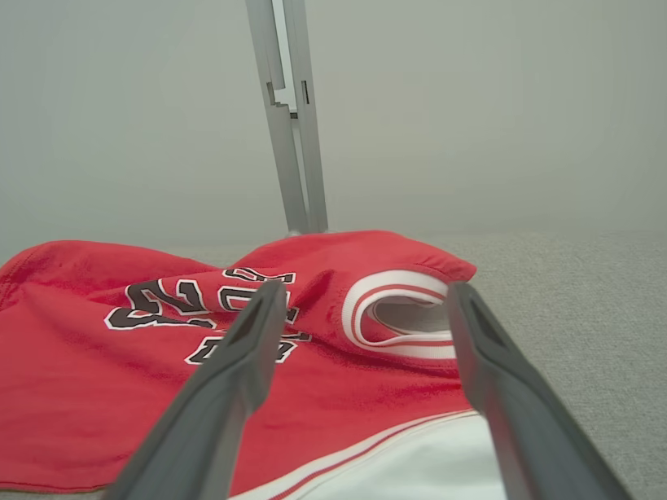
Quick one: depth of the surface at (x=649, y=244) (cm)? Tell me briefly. Approximately 39.7 centimeters.
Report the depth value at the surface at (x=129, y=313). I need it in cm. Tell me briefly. The depth is 31.3 centimeters.
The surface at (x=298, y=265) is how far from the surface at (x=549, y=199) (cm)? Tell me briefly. Best guess: 55.2 centimeters.
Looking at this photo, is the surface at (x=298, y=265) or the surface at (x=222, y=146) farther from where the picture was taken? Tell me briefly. The surface at (x=222, y=146) is the more distant one.
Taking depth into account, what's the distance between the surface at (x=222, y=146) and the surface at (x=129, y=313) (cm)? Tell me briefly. I'd say 45.2 centimeters.
